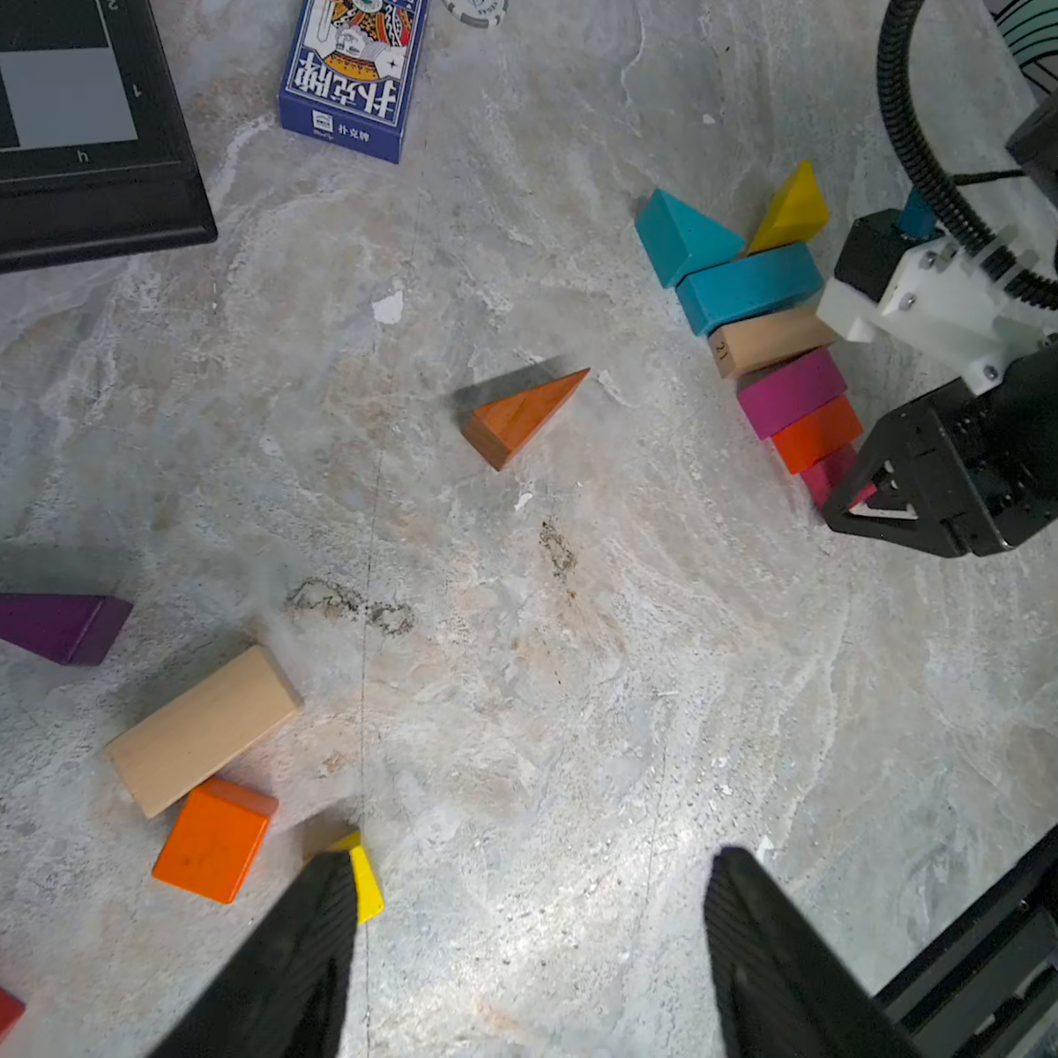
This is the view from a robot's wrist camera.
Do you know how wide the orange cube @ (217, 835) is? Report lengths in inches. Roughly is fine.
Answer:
1
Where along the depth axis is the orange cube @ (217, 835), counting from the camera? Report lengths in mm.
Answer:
209
